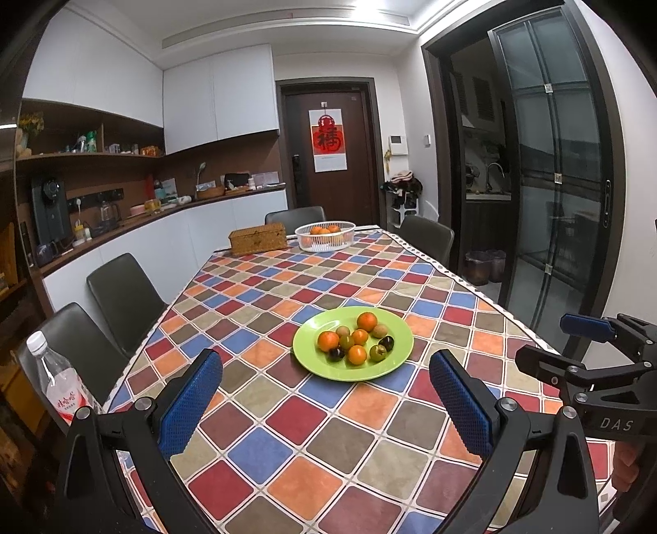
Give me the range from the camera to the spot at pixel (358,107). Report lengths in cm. about 217.5cm
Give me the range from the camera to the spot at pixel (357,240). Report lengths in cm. about 111.2cm
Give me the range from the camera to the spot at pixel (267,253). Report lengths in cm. about 106.7cm
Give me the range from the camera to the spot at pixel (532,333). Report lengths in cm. about 38.5cm
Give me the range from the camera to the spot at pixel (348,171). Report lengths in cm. about 243.2cm
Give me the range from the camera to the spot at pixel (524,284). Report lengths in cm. about 120.4cm
